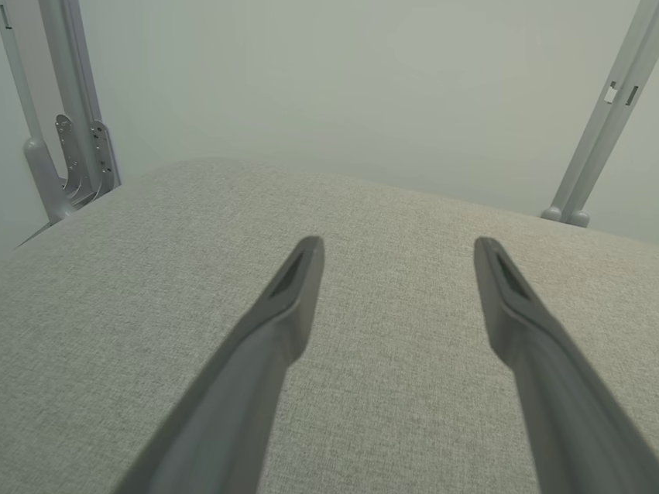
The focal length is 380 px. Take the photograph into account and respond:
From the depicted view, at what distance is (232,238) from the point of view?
32.5 centimetres

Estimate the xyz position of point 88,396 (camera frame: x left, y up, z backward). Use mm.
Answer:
(124, -78, -214)

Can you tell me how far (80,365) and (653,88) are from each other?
2.670 ft

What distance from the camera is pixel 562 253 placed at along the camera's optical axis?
33.9cm

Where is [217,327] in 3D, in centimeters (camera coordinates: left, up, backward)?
(6.9, -5.0, -25.1)

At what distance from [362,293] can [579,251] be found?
0.240 meters

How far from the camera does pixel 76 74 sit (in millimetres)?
705

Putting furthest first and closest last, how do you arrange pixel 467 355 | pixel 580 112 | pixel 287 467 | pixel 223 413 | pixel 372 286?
pixel 580 112 → pixel 372 286 → pixel 467 355 → pixel 287 467 → pixel 223 413

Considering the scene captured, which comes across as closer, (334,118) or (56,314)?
(56,314)

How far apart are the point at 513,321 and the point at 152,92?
80.4 centimetres

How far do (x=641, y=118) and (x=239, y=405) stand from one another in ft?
2.570

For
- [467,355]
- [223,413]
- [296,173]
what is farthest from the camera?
[296,173]

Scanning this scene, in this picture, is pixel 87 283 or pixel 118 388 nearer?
pixel 118 388

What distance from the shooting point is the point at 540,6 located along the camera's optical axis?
1.698ft

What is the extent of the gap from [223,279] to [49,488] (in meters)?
0.142

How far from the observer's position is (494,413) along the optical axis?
0.676 feet

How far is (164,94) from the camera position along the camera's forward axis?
724 mm

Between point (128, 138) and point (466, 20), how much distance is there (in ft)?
2.215

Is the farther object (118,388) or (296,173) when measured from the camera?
(296,173)

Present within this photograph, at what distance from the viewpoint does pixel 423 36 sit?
58.3 centimetres

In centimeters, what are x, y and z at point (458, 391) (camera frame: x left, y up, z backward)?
(-7.7, -8.6, -21.7)

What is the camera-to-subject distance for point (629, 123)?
0.570 meters

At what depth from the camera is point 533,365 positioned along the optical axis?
70 millimetres
